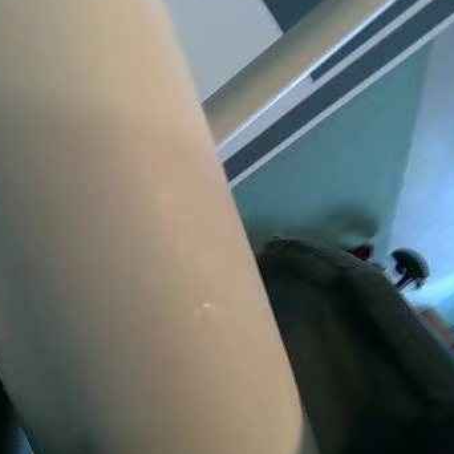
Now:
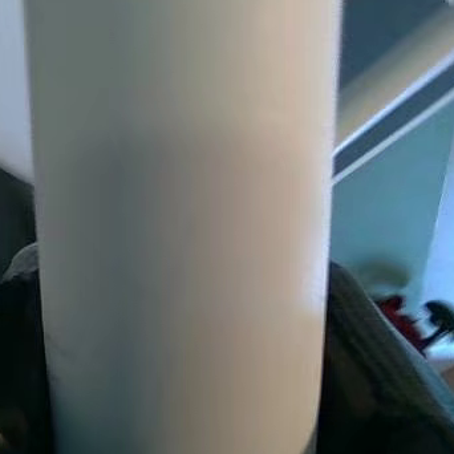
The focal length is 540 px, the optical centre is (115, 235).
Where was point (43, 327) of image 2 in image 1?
on the gripper
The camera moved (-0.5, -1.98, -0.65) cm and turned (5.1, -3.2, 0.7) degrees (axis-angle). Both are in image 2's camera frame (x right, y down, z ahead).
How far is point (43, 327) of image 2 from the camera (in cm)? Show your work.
Match in image 1: it moves with the camera, so can't triangulate
Depth by eye ≈ 6.6 cm
